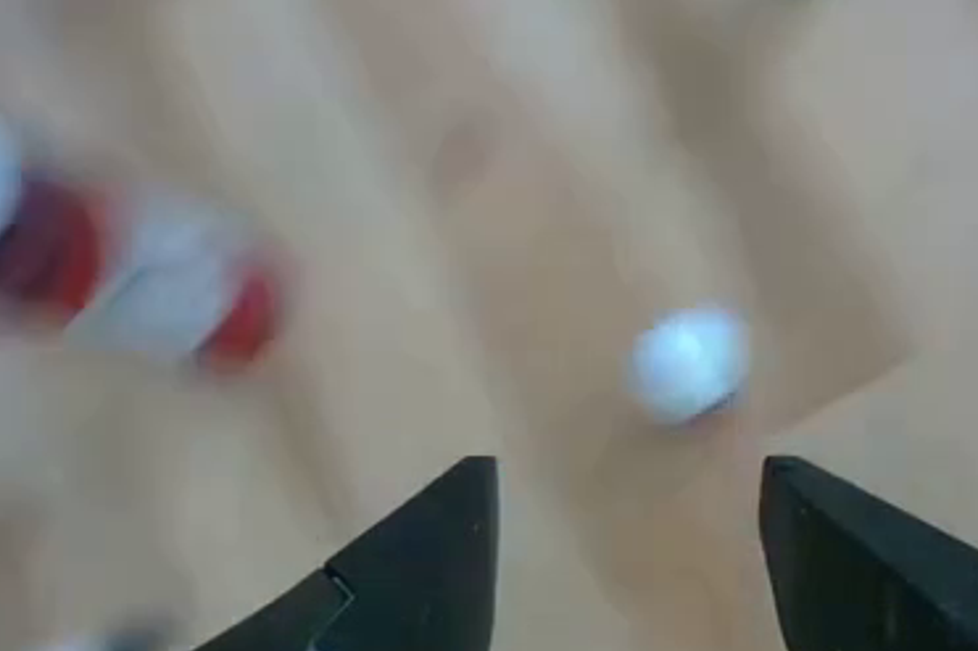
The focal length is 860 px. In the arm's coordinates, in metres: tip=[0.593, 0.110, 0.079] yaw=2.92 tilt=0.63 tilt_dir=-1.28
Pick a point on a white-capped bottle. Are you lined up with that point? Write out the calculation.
White-capped bottle: at (689, 362)
Spot straight below the gripper: (740, 512)
Offset right in the image ≈ -0.004 m
Offset up in the image ≈ 0.026 m
Image right, in the arm's axes = (cos(yaw), sin(yaw)) = (cos(2.92), sin(2.92)) = (-0.976, 0.220)
Image up, in the arm's axes = (-sin(yaw), cos(yaw)) = (-0.220, -0.976)
Move = offset right × image right + offset up × image up = -0.004 × (-0.976, 0.220) + 0.026 × (-0.220, -0.976) = (-0.002, -0.026) m
New position = tip + move = (0.593, 0.110) + (-0.002, -0.026) = (0.591, 0.084) m
Distance to move = √((-0.002)² + (-0.026)²) = 0.026 m
Lined up (within 0.02 m)? 0.026 ≥ 0.02, so no
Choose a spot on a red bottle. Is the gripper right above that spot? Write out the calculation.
Red bottle: at (40, 243)
Spot straight below the gripper: (740, 512)
Offset right in the image ≈ -0.109 m
Offset up in the image ≈ 0.045 m
Image right, in the arm's axes = (cos(yaw), sin(yaw)) = (cos(2.92), sin(2.92)) = (-0.976, 0.220)
Image up, in the arm's axes = (-sin(yaw), cos(yaw)) = (-0.220, -0.976)
Move = offset right × image right + offset up × image up = -0.109 × (-0.976, 0.220) + 0.045 × (-0.220, -0.976) = (0.096, -0.068) m
New position = tip + move = (0.593, 0.110) + (0.096, -0.068) = (0.689, 0.042) m
Distance to move = √(0.096² + (-0.068)²) = 0.118 m
Lined up (within 0.02 m)? 0.118 ≥ 0.02, so no
